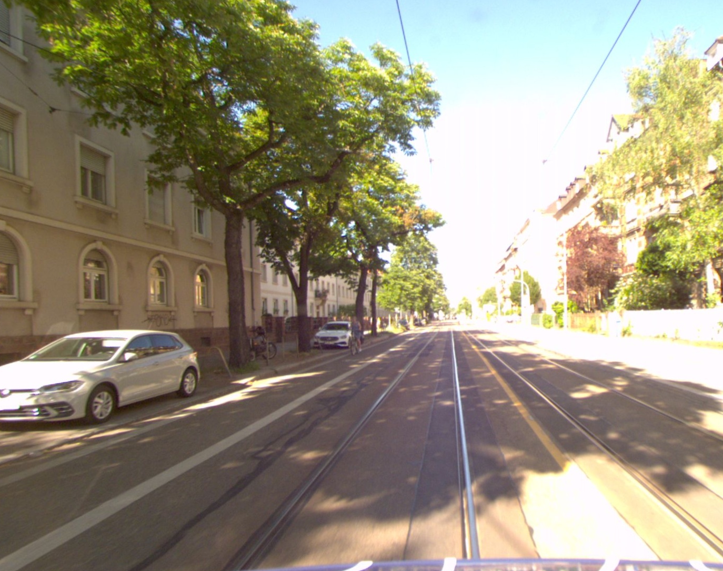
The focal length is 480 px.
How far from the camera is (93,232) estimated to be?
15884mm

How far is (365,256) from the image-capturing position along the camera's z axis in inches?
1302

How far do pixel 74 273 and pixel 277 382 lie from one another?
6387mm

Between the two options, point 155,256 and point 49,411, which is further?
point 155,256

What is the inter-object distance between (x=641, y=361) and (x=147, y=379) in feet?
45.2

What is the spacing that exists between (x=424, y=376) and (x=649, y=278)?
22.6 m

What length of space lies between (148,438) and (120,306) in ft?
32.8

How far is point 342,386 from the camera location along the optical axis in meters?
11.9

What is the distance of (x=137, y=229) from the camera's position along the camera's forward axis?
58.3ft

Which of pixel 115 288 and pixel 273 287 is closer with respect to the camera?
pixel 115 288

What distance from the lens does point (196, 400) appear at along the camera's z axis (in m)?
11.1

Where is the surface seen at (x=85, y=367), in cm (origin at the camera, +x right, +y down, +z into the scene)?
(-435, 139, 874)

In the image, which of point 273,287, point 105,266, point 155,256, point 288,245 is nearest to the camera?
point 105,266

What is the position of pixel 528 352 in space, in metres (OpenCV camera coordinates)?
(7.14, 2.83, 19.11)

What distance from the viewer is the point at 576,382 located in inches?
410

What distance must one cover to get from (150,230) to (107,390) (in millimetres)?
11067

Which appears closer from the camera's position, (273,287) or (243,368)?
(243,368)

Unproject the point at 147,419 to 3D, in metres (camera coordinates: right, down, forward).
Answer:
(-3.65, 2.42, 9.22)

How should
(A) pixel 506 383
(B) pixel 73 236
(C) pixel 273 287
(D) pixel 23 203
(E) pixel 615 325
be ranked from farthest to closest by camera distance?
(C) pixel 273 287 > (E) pixel 615 325 > (B) pixel 73 236 > (D) pixel 23 203 > (A) pixel 506 383

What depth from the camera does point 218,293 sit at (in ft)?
75.4

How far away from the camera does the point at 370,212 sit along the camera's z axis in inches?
1106

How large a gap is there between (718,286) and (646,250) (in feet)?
29.8

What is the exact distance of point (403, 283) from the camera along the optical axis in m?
56.2
